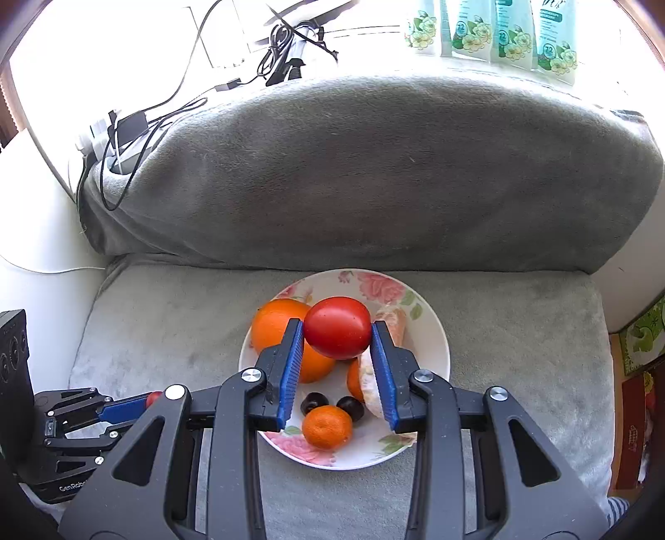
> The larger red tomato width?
Looks like 3.2 cm.
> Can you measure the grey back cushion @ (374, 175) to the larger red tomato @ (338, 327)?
Straight line: 11.8 cm.
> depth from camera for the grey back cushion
I'd say 17.8 cm.
